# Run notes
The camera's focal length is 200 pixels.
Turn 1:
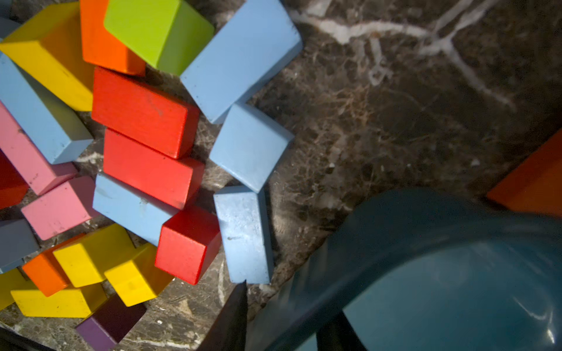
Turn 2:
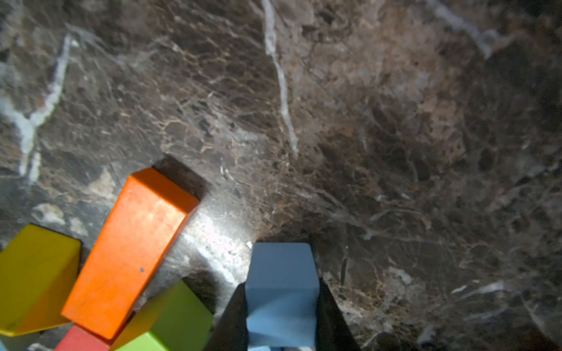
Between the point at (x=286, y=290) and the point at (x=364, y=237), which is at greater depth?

the point at (x=364, y=237)

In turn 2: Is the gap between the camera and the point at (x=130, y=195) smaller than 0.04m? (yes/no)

no

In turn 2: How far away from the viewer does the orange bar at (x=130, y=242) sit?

0.091m

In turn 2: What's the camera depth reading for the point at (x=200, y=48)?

0.082m

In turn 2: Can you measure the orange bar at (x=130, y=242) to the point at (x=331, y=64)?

0.116m

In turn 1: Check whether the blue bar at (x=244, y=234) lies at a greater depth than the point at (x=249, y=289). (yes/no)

no

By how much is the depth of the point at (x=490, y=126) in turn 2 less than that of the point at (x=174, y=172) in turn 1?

0.033m

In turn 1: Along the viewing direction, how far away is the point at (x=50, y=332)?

0.218m

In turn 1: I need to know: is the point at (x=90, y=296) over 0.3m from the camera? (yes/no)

no

